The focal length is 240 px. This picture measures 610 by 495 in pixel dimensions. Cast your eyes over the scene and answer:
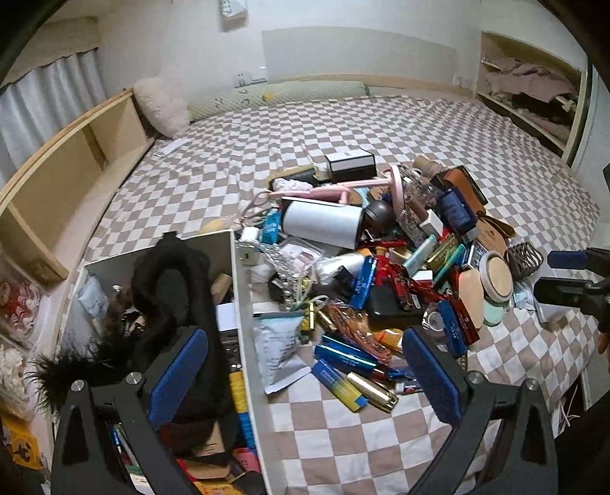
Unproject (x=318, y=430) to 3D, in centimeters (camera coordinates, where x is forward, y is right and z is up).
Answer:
(21.9, 1.9, -19.6)

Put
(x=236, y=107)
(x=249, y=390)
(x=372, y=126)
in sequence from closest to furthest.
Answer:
(x=249, y=390)
(x=372, y=126)
(x=236, y=107)

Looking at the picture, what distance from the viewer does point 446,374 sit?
0.07 meters

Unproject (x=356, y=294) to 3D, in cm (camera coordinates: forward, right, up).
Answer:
(29.9, 7.0, -4.3)

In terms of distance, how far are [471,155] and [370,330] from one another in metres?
0.70

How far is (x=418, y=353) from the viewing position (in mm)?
87

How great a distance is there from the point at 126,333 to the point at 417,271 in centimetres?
42.1

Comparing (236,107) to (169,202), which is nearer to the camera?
(169,202)

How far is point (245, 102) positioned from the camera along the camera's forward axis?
88.0cm

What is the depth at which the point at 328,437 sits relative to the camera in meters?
0.21

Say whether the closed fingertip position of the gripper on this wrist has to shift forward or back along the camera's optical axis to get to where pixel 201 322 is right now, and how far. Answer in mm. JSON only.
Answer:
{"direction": "forward", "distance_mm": 73}

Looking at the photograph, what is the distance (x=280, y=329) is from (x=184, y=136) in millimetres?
909

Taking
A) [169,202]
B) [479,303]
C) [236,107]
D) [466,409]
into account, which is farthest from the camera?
[236,107]

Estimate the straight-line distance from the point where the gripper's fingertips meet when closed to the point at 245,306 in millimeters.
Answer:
125

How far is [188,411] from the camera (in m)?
0.14

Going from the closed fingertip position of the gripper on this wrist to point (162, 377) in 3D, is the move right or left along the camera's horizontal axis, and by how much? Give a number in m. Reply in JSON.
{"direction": "left", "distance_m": 0.051}

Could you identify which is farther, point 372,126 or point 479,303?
point 372,126

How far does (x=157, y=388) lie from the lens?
0.06 meters

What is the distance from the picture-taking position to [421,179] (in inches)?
14.32

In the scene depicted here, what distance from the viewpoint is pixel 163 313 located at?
190 mm

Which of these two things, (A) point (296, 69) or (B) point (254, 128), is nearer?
(B) point (254, 128)

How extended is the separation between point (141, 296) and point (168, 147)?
790 mm

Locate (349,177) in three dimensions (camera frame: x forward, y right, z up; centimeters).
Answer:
(43.6, 9.2, 16.6)

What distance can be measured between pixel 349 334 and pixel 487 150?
2.835 ft

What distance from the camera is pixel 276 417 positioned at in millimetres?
233

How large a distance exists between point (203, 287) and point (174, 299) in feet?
0.12

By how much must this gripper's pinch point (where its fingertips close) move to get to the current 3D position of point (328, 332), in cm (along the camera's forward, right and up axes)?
(16.3, 3.4, -5.7)
